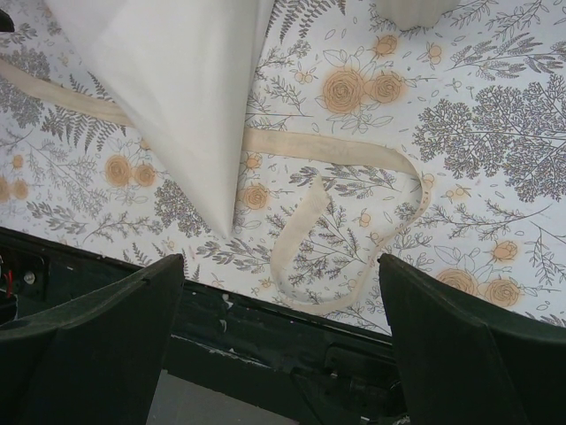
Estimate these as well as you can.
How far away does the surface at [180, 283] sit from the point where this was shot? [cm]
around 14.4 cm

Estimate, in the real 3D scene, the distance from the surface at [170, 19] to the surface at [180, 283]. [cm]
around 28.3 cm

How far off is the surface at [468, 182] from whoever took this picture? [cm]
around 31.8 cm

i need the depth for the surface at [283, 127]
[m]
around 0.364 m

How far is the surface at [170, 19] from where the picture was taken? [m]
around 0.322 m

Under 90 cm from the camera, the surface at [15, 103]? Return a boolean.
true

